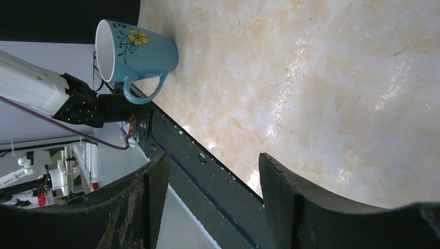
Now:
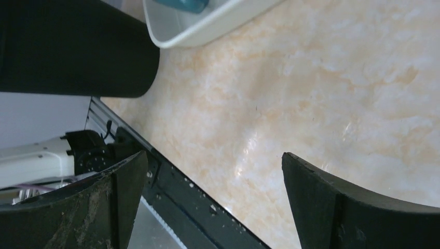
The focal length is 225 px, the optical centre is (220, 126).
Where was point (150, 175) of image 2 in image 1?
[144, 126]
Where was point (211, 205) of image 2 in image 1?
[200, 152]
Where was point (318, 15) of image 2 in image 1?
out of view
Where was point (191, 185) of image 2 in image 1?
[181, 132]
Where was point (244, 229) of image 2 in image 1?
[234, 177]
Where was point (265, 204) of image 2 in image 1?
[255, 146]
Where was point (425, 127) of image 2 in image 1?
out of view
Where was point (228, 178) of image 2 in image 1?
[214, 119]
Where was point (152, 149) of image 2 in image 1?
[144, 98]
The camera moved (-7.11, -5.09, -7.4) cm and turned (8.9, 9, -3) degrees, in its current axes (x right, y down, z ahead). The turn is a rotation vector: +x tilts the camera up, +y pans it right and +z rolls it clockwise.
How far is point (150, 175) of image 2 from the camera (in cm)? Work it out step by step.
In image 1: (144, 126)
Lens distortion: small
With the camera's turn undone = (144, 126) rotated by (-8.9, -9, 3) degrees = (100, 157)
Shift in x = 100 - 150 = -50 px
Pixels from centre = 100 - 220 = -120 px
Depth = (focal length * move right - pixels from centre * move ahead) / shift = (225 * (-7.11) - (-120) * (-7.4)) / (-50) = (-1599.75 - 888) / (-50) = -2487.75 / (-50) = 49.8 cm
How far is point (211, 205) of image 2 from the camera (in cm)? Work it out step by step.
In image 1: (200, 152)
Lens distortion: small
With the camera's turn undone = (200, 152) rotated by (-8.9, -9, 3) degrees = (160, 188)
Shift in x = 160 - 211 = -51 px
Pixels from centre = 160 - 220 = -60 px
Depth = (focal length * move right - pixels from centre * move ahead) / shift = (225 * (-7.11) - (-60) * (-7.4)) / (-51) = (-1599.75 - 444) / (-51) = -2043.75 / (-51) = 40.1 cm
